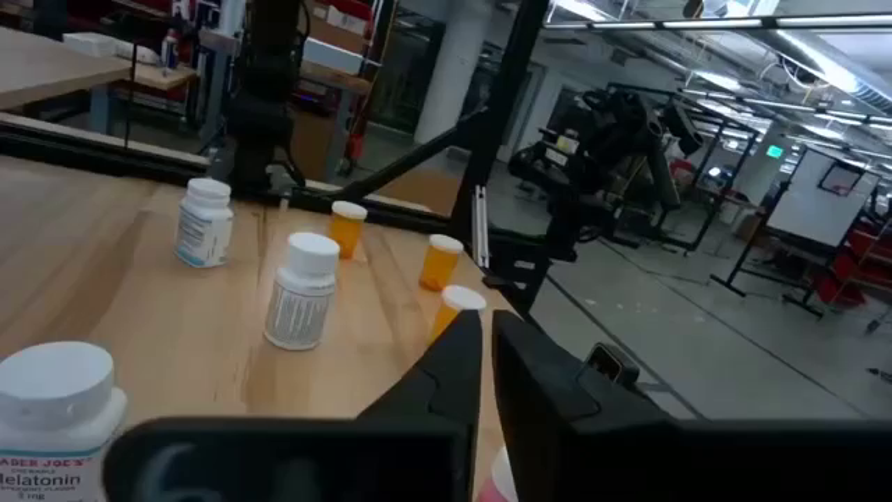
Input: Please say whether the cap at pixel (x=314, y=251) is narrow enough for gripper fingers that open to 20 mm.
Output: no
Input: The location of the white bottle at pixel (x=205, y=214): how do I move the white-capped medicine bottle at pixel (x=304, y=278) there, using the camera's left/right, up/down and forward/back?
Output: left 124 mm, up 60 mm, forward 77 mm
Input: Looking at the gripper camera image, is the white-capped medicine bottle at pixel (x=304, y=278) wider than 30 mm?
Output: yes
